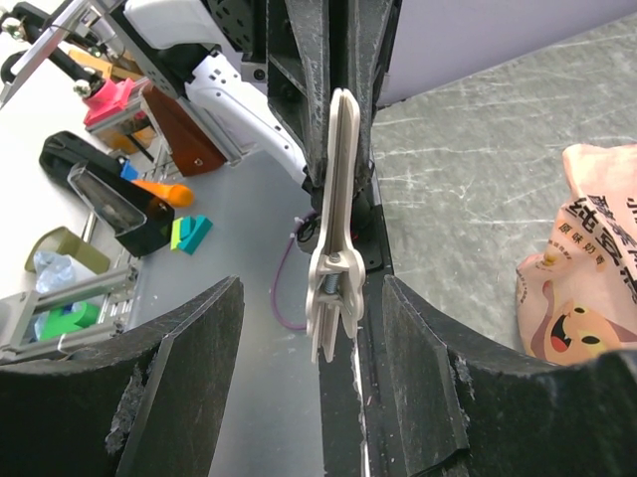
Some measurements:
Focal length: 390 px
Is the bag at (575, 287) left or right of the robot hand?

To line up with the bag at (575, 287), the gripper must shift right.

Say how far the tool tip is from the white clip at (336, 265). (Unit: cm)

From the end effector fingertips to the white clip at (336, 265) it is 1.5 cm.

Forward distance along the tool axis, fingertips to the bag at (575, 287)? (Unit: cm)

In the gripper's forward direction, the gap from the tips to the bag at (575, 287) measures 10.0 cm.

